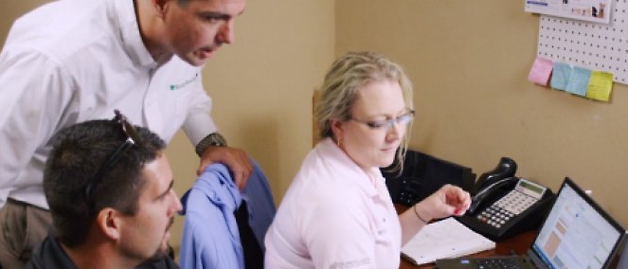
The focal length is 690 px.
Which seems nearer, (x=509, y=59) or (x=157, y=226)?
(x=157, y=226)

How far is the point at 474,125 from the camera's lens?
2329 mm

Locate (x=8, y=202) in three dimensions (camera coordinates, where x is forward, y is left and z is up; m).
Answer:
(1.55, 0.70, -0.15)

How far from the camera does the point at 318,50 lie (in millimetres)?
2853

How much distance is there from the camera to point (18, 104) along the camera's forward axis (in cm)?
129

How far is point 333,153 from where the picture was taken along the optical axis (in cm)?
160

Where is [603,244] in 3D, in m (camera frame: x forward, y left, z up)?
(1.53, -0.63, -0.24)

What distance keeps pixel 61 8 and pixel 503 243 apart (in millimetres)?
1326

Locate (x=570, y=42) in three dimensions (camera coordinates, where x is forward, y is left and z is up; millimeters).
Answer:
(1986, -725, 261)

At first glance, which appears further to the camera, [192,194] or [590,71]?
[590,71]

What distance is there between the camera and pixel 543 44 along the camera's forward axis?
205 centimetres

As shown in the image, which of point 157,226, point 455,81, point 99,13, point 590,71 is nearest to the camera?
point 157,226

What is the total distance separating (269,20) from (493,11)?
0.88 m

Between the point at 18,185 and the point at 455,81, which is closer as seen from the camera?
the point at 18,185

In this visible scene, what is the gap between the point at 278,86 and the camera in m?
2.79

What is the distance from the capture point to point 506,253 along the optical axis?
6.31 feet

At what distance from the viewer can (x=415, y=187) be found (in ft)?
7.55

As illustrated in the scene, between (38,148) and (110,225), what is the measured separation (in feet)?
1.19

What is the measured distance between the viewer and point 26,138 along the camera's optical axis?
131 centimetres

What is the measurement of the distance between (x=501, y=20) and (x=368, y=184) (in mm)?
849

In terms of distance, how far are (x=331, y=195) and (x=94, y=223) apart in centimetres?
54

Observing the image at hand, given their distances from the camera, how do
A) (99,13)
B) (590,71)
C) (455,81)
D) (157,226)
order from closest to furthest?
(157,226), (99,13), (590,71), (455,81)

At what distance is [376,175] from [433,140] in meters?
0.85
